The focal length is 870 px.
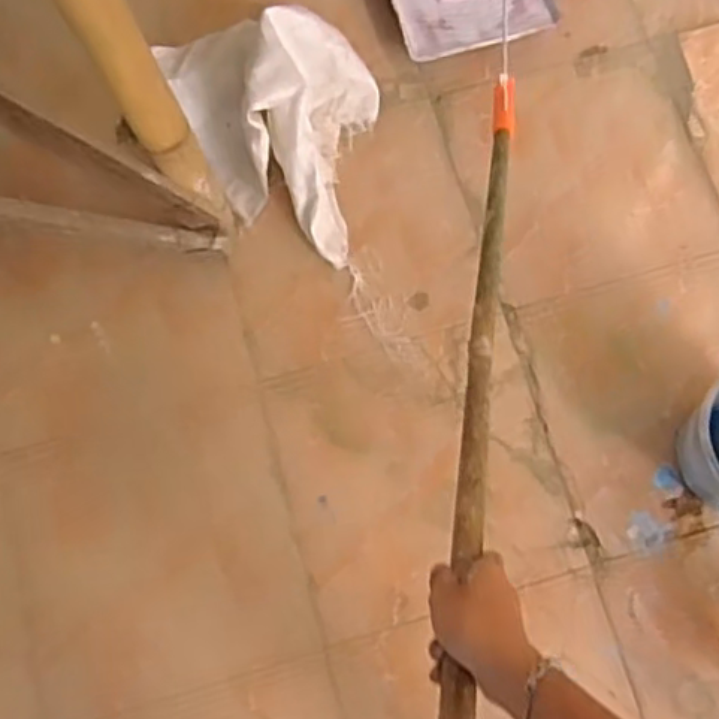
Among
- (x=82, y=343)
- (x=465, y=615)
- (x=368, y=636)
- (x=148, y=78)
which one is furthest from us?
(x=82, y=343)

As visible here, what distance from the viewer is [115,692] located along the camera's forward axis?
1.271 metres

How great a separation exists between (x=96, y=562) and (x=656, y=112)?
1.157m

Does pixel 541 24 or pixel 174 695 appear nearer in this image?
pixel 174 695

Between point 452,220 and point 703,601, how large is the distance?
69.6cm

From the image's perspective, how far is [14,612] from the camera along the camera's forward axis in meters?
1.298

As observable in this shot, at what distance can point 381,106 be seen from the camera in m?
1.480

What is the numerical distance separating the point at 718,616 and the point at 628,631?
0.467 feet

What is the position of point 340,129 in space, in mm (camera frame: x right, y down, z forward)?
(-31, -387, 1452)

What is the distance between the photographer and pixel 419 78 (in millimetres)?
1492

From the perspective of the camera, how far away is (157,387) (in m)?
1.396

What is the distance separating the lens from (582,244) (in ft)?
4.590

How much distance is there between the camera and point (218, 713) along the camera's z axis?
4.134 feet

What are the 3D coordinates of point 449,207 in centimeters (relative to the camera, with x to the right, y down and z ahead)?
(14.9, -25.2, 142.4)

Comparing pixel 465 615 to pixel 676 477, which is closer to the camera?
pixel 465 615

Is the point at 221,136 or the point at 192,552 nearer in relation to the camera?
the point at 192,552

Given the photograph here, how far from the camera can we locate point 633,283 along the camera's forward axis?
4.553 ft

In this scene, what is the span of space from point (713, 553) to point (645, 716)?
0.254 m

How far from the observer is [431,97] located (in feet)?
4.873

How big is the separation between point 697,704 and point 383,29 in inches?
46.58

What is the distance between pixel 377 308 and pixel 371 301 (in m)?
0.016

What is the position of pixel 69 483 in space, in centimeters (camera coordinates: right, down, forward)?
(-43.5, 18.5, 135.1)

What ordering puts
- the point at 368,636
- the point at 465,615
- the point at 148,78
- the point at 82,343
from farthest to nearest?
the point at 82,343, the point at 368,636, the point at 148,78, the point at 465,615
